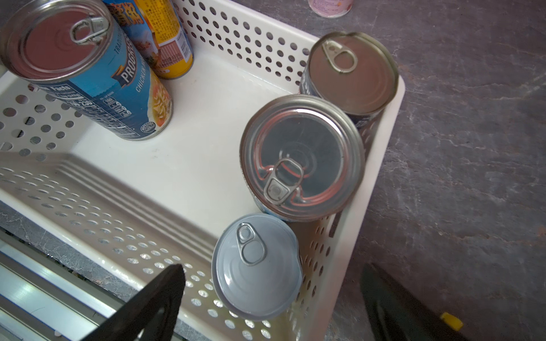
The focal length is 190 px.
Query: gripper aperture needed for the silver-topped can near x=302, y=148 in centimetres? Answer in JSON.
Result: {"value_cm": 8.4}
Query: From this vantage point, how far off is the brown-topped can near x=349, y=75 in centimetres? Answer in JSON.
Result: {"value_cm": 15.5}
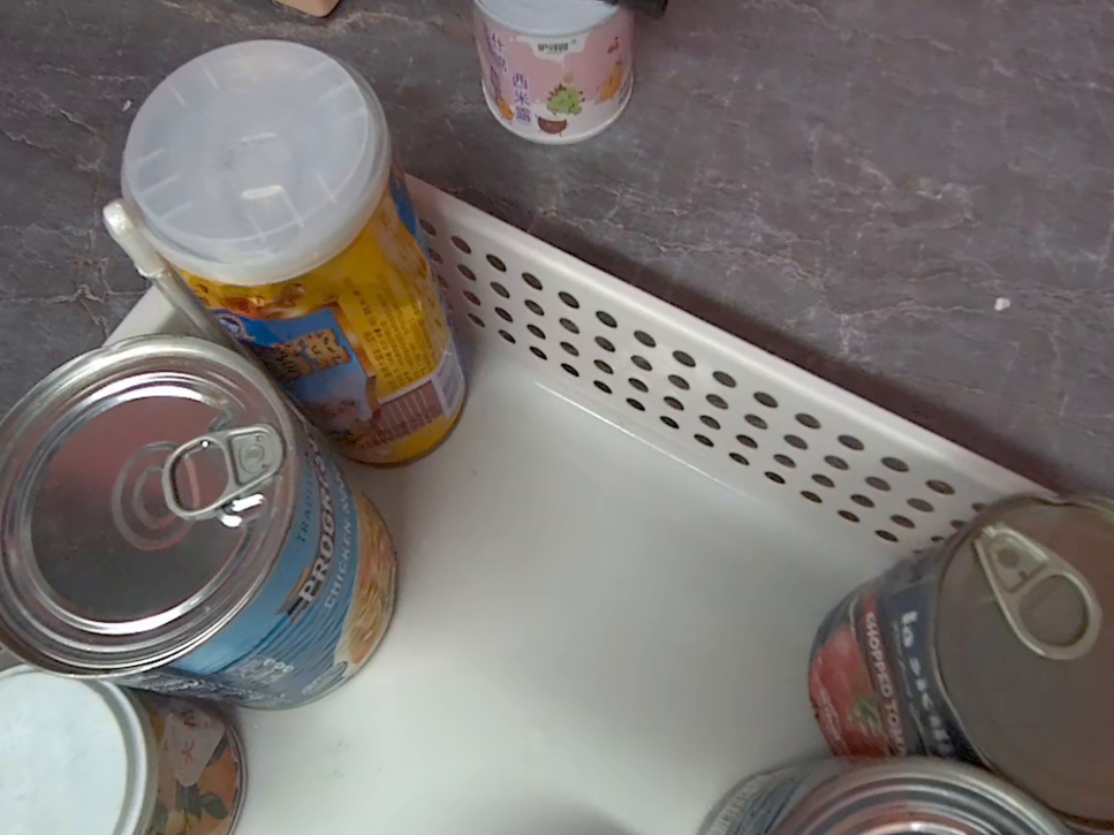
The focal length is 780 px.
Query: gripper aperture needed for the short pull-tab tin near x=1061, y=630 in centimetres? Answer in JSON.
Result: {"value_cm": 2.1}
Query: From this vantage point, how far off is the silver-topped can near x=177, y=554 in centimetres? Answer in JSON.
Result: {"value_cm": 19.7}
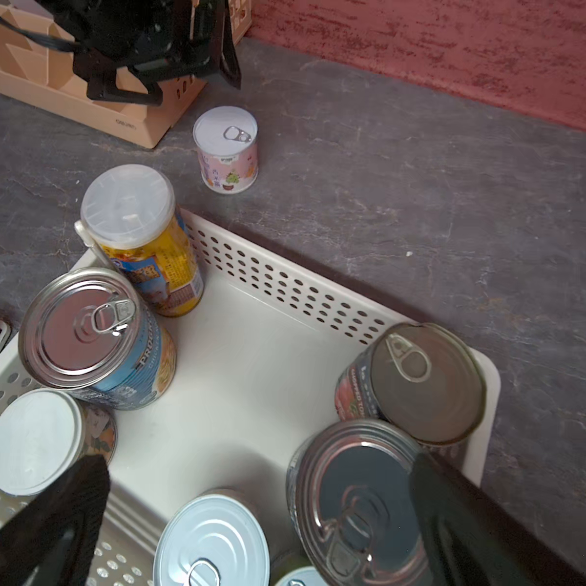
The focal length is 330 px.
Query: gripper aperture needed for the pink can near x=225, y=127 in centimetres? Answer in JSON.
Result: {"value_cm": 6.8}
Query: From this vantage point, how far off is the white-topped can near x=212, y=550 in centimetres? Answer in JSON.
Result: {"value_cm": 21.5}
